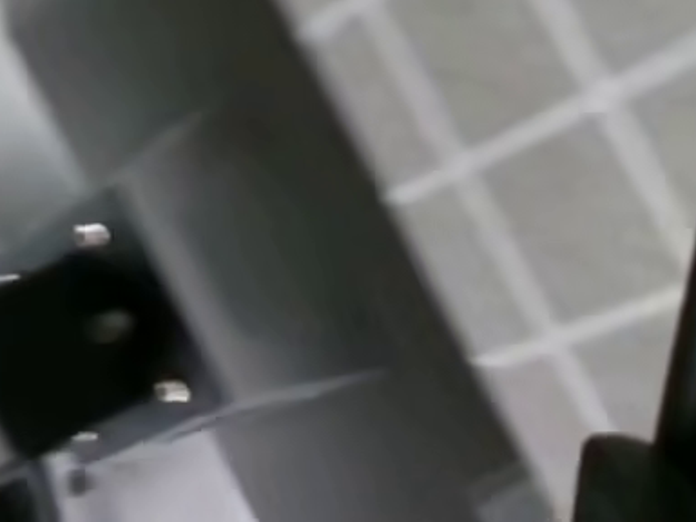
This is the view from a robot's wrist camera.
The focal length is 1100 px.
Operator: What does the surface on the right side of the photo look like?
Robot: Grey tiles with pale lines
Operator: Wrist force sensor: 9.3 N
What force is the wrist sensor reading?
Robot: 9.3 N
Operator: is the spot at pixel <671, 238> behind the spot at pixel <51, 269> depth-wise
Robot: No
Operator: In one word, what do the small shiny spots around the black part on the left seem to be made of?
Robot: Metal
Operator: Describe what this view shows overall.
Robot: The blurry, tilted view shows a dark grey, shiny surface with a black part and several bright metallic spots on the left. On the right is a grey area crossed by pale lines in a grid, like tiles. A black shape sticks in at the lower right edge.
Operator: How far from the camera would you say the point near <69, 347> is? (Unit: cm)
Robot: Approx. 31.4 cm
